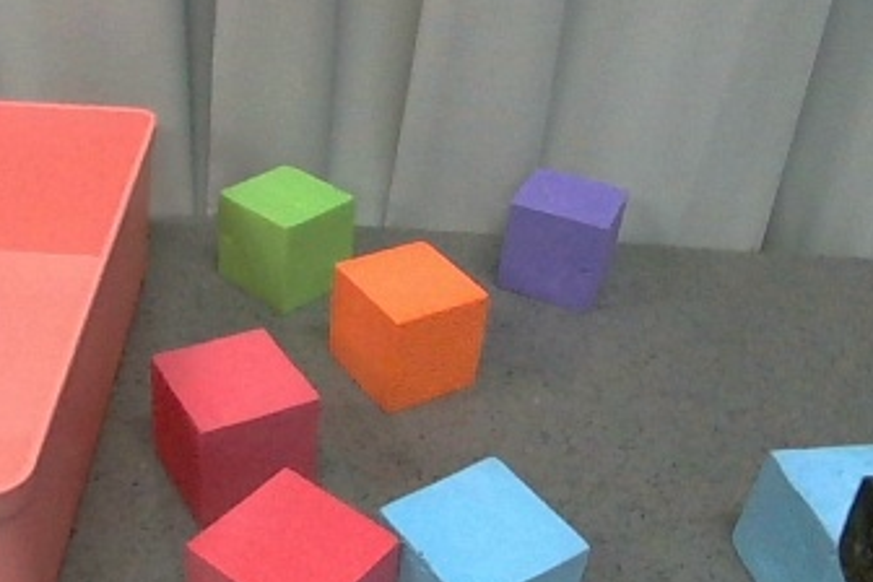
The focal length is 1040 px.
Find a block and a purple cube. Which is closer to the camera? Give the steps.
Block: pixel (292, 578), depth ≈ 38.5 cm
Purple cube: pixel (562, 216), depth ≈ 63.3 cm
Compare the depths: 38.5 < 63.3
Answer: block
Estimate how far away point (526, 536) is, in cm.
41.1
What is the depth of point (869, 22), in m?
0.655
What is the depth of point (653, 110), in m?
0.684
